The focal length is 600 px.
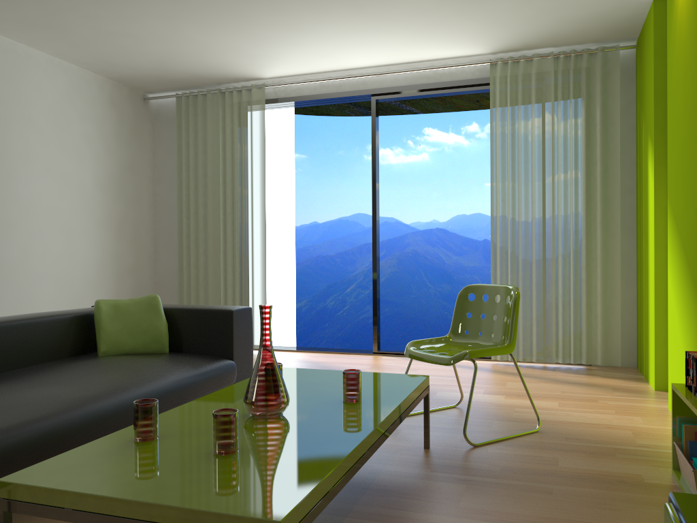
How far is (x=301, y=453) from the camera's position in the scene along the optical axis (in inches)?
69.2

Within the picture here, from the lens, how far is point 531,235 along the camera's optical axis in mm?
5075

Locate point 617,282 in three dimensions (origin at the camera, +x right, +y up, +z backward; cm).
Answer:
(215, -17, -483)

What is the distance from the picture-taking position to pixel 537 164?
5.01 metres

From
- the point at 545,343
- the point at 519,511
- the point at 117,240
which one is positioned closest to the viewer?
the point at 519,511

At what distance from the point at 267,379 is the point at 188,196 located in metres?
4.35

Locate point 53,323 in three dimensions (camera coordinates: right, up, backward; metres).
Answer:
(-1.56, -0.33, -3.19)

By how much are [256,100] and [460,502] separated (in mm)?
4551

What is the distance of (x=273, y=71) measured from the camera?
5.58m

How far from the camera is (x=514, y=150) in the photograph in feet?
16.8

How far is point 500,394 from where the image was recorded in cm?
400

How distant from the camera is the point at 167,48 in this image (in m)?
4.94

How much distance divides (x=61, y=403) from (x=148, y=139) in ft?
14.7

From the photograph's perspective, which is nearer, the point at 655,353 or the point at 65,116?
the point at 655,353

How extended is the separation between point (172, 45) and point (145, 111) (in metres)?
1.58

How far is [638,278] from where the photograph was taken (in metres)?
4.84

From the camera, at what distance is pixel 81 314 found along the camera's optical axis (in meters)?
3.40

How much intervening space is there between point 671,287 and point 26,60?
4.98 m

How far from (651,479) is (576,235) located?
9.12ft

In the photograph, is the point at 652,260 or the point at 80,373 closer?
the point at 80,373

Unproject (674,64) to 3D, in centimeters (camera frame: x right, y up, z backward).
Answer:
(182, 110, -337)

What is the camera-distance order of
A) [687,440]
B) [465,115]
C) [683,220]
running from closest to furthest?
1. [687,440]
2. [683,220]
3. [465,115]
